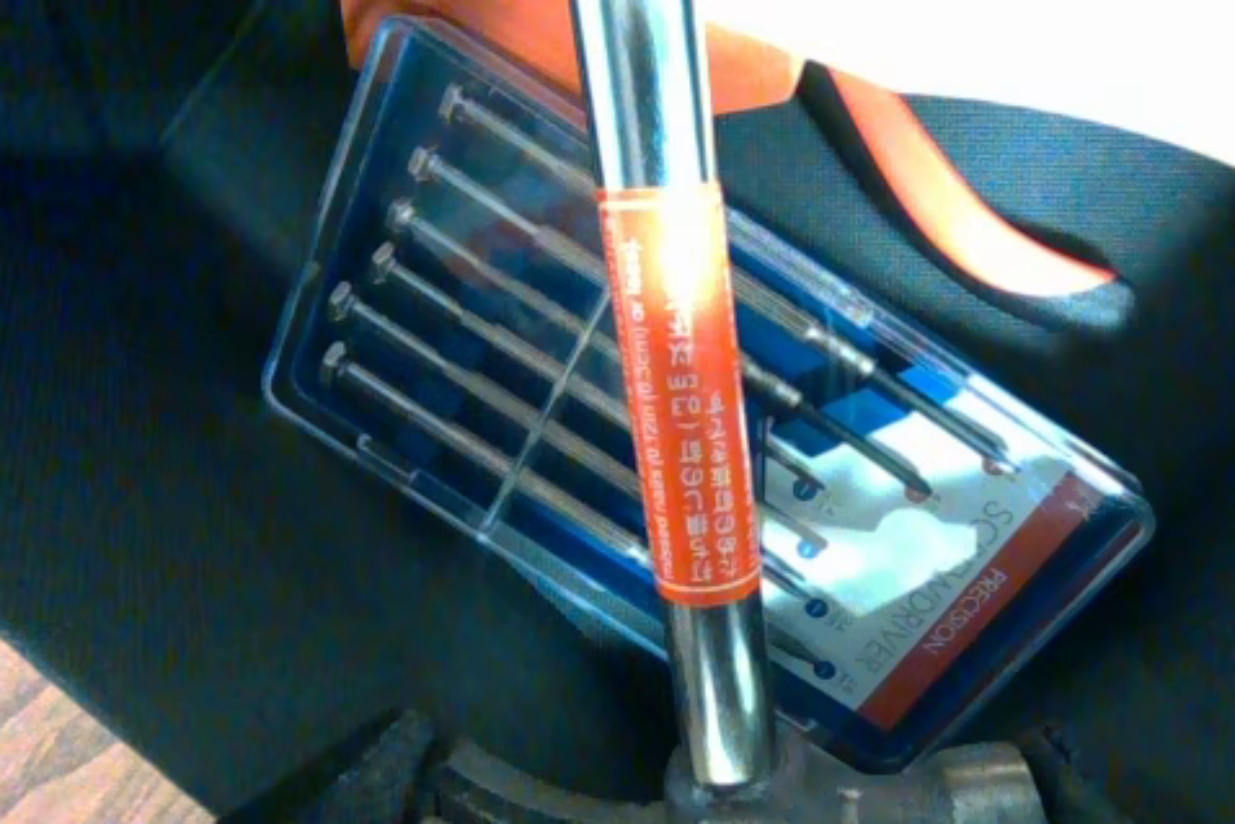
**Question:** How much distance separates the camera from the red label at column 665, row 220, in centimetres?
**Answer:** 6.8 centimetres or so.

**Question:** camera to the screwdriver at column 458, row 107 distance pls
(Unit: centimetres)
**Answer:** Approximately 11.9 centimetres.

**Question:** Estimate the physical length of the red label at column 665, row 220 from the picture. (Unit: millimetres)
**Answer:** About 37 millimetres, I think.

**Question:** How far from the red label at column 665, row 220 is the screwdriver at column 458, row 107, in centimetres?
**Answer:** Looks like 6.9 centimetres.

